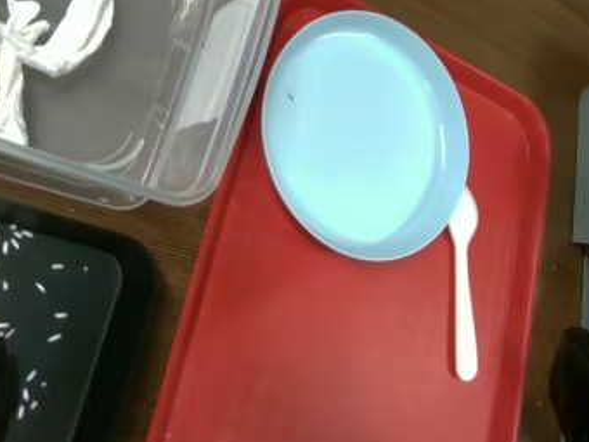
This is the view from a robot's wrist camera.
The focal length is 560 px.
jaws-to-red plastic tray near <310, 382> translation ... Right: 2 cm; down: 23 cm; forward: 20 cm
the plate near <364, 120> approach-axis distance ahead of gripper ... 33 cm
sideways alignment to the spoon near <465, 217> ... Right: 15 cm
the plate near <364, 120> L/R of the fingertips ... Right
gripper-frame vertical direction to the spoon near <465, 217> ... Down
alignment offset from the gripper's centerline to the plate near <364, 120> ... Right: 6 cm; down: 9 cm
